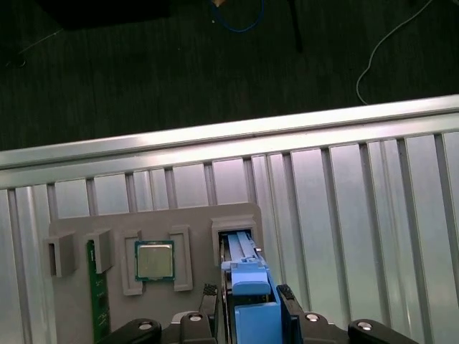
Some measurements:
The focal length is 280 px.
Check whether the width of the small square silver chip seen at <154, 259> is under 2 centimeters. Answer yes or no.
no
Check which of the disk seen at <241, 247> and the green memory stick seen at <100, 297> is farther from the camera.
The green memory stick, I'd say.
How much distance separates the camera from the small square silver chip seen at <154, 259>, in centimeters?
Close to 25.8 centimeters.
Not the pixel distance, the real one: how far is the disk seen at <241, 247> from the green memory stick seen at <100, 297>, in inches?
Straight line: 6.0 inches.
